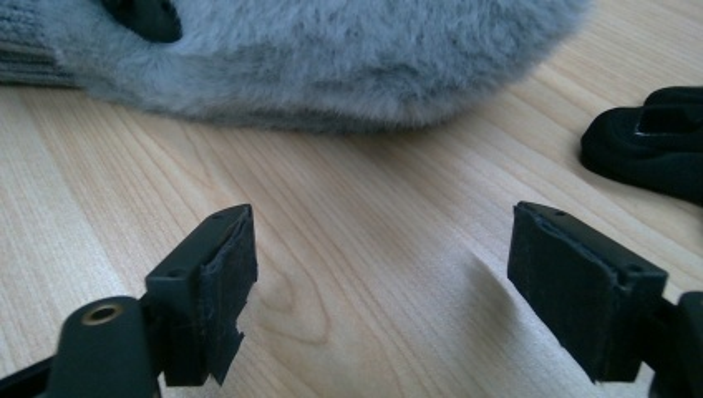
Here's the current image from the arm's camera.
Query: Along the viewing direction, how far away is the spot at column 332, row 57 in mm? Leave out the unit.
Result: 108
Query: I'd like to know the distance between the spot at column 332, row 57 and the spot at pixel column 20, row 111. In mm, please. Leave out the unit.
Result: 133
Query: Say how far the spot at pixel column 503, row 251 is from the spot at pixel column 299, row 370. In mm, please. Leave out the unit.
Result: 70
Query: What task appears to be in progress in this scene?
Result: Reaching toward a furry grey item
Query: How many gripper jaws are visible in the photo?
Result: There are two gripper jaws visible.
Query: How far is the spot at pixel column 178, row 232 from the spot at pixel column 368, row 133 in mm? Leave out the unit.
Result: 75
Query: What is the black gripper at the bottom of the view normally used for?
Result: It is normally used for grasping and holding objects.
